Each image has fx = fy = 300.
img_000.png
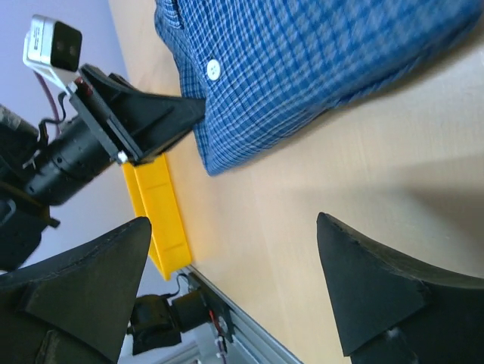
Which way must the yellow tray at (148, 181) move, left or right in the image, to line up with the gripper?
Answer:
right
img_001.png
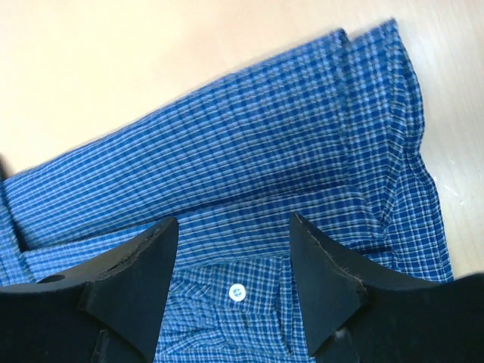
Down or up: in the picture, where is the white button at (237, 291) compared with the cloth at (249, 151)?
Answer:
down
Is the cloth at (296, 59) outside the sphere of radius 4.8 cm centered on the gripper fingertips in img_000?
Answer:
Yes.
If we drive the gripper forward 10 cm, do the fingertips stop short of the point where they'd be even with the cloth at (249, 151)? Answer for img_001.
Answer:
No.
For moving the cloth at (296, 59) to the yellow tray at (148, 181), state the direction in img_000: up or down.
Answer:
down
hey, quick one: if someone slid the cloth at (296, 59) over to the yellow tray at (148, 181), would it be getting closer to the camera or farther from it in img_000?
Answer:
farther
